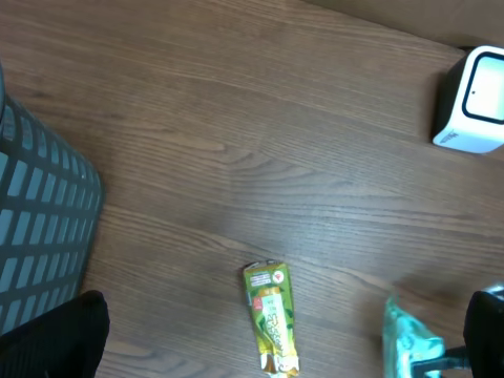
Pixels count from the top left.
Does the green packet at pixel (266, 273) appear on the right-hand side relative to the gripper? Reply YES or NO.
NO.
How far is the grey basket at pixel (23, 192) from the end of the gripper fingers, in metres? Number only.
0.251
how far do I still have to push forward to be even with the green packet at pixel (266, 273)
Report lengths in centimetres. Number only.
25.9
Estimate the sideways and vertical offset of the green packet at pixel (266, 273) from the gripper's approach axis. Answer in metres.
left by 0.019 / down by 0.202
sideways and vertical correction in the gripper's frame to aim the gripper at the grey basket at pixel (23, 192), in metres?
left by 0.193 / down by 0.041
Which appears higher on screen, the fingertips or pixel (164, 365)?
The fingertips.
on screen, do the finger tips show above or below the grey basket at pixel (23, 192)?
Below.
